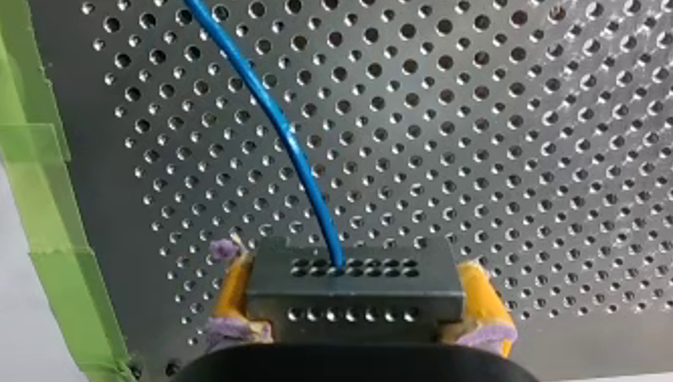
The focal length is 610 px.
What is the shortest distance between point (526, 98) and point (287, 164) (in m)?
0.15

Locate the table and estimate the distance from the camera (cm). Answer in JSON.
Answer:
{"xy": [544, 130], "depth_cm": 36.1}

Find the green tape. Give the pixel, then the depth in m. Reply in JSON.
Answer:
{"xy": [27, 182], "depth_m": 0.387}

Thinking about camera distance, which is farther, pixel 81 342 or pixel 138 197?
pixel 81 342

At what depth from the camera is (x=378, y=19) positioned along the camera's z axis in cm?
33.1

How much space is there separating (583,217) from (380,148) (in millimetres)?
140

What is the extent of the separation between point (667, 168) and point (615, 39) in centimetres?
9.4

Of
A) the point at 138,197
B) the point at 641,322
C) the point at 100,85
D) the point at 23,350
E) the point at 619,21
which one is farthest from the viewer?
the point at 23,350

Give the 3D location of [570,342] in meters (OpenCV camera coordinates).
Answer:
(0.171, 0.111, 0.443)

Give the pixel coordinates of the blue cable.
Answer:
[259,96]

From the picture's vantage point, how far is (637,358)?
1.477ft

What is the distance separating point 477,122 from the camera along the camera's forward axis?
364 millimetres

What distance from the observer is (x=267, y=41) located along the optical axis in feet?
1.12

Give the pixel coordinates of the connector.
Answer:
[352,283]

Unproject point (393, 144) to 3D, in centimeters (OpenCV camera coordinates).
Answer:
(3.4, -2.8, 36.8)

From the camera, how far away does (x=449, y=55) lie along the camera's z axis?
13.40 inches

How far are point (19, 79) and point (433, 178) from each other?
9.85 inches

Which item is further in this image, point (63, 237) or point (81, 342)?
point (81, 342)

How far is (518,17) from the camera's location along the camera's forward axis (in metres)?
0.33

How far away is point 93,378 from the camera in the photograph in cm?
47.6

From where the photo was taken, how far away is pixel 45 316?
44.3 cm
